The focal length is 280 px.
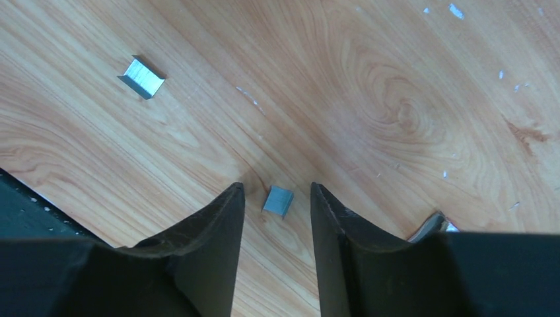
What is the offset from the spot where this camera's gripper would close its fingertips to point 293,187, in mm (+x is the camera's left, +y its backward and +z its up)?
(-15, -3, 2)

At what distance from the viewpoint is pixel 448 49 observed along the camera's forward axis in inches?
5.18

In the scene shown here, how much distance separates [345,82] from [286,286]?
12.2 centimetres

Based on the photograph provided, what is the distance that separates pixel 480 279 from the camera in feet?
0.10

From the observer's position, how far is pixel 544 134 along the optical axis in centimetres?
14.3

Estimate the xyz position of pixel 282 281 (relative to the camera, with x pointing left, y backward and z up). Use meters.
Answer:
(-0.003, -0.169, -0.074)

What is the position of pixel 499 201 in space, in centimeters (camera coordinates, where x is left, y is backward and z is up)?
(-12.2, -15.4, -2.4)

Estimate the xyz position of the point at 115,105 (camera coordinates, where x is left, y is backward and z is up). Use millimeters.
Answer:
(80, -139, 25)

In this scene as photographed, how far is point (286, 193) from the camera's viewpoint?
0.500 feet

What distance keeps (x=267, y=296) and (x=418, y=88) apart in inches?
5.68

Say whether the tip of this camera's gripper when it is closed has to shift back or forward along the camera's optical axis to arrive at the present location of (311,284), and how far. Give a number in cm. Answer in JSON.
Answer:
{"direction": "forward", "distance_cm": 2.1}

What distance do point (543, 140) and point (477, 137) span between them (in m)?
0.04

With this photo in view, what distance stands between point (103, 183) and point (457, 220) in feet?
0.64

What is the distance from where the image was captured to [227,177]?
150mm

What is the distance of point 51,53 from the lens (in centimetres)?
13.2

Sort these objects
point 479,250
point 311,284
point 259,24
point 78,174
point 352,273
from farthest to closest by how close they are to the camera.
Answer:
point 311,284 → point 78,174 → point 259,24 → point 352,273 → point 479,250

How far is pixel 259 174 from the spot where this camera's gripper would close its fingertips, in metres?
0.009

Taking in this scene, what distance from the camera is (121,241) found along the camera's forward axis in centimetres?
16.1

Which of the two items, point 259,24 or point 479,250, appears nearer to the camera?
point 479,250

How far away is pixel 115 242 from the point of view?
0.530 feet

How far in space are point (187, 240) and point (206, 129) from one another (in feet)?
0.25

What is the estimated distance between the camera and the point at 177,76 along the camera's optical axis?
0.14 m

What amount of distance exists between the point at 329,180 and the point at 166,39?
105 mm

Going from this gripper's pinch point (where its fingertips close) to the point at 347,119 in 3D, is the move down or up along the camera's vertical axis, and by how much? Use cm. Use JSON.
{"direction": "up", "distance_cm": 3.7}

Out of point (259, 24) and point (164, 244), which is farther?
point (259, 24)

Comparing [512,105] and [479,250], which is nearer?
[479,250]

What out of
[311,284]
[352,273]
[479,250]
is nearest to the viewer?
[479,250]
